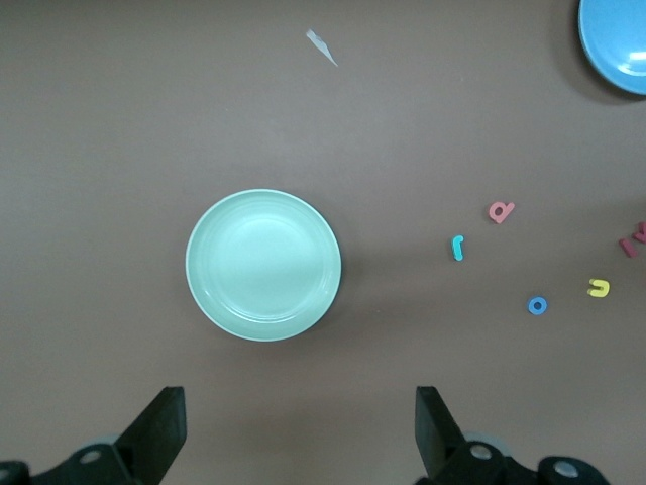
How far am I from the plate at [263, 257], measured at the fingertips? Give it in metres.
around 0.362 meters
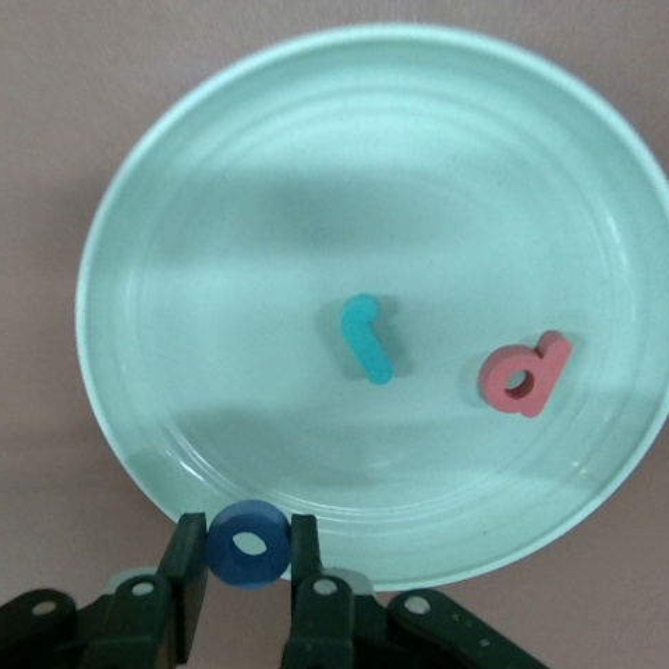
How far am I from the plate at [429, 170], measured at the fingertips? Give it in metres.
around 0.130 meters
